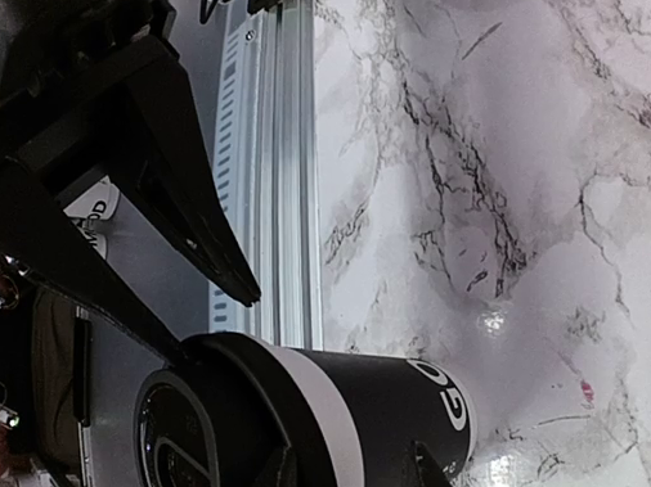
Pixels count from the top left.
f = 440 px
Question: Is the camera more than 0.1 metres away from the point at (378,82)?
Answer: Yes.

Question: Pick the nearer of the point at (245,434) and the point at (627,162).
Answer: point at (245,434)

Question: distance camera the point at (196,365)
Use m. A rough figure will do. Leave out the unit.
Answer: 0.12

Question: Which is nearest the camera out of the point at (314,39) and the point at (441,413)?
Answer: point at (441,413)

